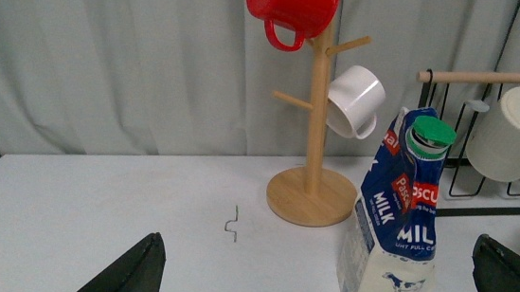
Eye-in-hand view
Question: With y measured upward from the image's bottom edge, which of the wooden mug tree or the cup comes first when sorting by y ascending?
Answer: the wooden mug tree

Question: Should a rope on the cup be pulled leftwards to centre it in the frame?
Answer: yes

